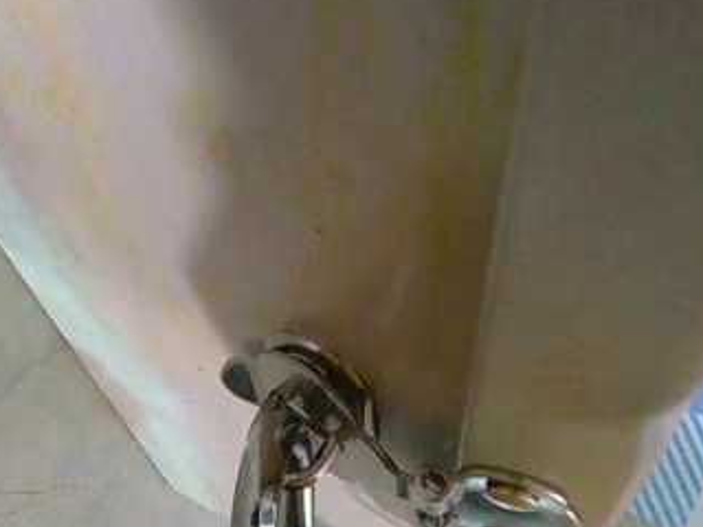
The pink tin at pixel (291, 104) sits 0.060 m from the camera.
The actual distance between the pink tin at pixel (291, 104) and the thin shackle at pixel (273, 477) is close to 0.038 m.
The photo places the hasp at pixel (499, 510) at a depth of 0.085 m.
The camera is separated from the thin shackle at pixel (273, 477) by 0.081 m.
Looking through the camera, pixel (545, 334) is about 0.065 m away.
